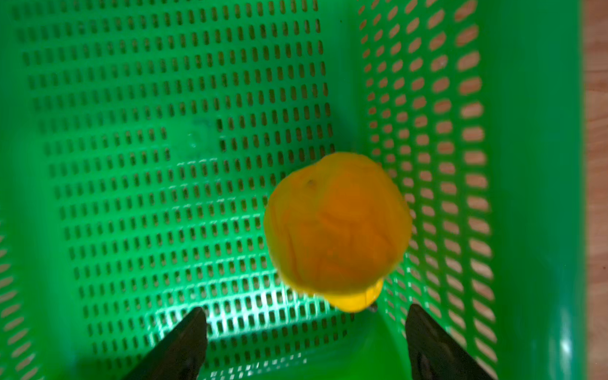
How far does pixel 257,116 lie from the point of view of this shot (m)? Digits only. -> 0.146
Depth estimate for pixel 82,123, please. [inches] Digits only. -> 5.5
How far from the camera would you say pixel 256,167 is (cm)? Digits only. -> 15.0
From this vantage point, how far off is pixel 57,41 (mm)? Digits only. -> 132
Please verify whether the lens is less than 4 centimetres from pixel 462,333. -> no
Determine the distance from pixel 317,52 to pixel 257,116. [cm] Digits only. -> 5.1
